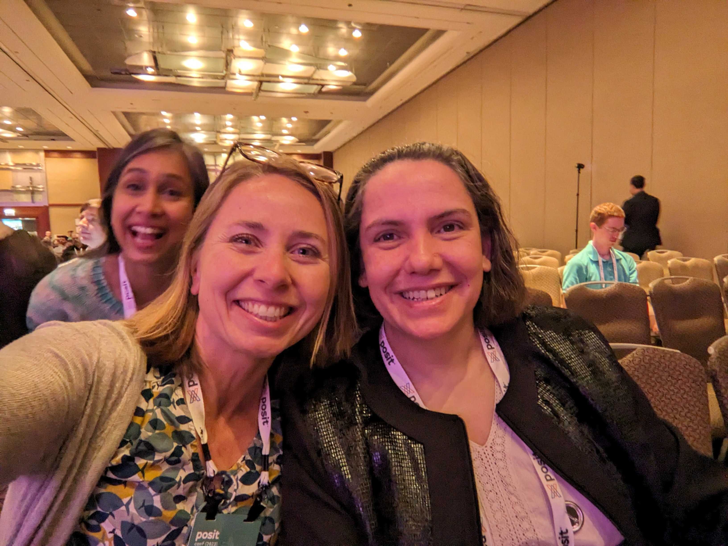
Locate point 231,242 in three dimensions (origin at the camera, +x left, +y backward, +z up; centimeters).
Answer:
(33, -114, 8)

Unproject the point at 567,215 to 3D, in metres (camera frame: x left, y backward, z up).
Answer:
(-3.45, -7.83, 0.98)

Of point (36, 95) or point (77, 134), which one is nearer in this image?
point (36, 95)

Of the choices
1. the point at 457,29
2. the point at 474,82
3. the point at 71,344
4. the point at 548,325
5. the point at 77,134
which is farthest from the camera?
the point at 77,134

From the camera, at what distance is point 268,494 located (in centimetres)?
114

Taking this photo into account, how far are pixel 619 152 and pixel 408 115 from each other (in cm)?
685

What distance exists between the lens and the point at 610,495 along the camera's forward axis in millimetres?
1147

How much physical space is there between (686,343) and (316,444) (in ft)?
9.89

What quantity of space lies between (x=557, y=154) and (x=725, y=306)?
5.01 meters

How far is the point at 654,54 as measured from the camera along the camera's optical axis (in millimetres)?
6121

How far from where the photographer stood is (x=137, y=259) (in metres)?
1.64

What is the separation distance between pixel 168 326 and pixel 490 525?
36.8 inches

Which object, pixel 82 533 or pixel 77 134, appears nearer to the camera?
pixel 82 533

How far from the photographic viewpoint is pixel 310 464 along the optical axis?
1.15 meters

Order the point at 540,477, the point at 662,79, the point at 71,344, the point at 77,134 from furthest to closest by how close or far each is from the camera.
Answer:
the point at 77,134 > the point at 662,79 > the point at 540,477 > the point at 71,344

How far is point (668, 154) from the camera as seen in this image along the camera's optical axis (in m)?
6.10

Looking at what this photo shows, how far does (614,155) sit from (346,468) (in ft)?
23.6

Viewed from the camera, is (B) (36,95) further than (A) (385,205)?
Yes

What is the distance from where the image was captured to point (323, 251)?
3.93ft

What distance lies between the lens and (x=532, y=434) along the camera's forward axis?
1.18 metres

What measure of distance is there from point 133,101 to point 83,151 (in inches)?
380

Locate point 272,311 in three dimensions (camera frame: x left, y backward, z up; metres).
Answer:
(0.22, -1.12, -0.09)

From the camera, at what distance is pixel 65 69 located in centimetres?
930
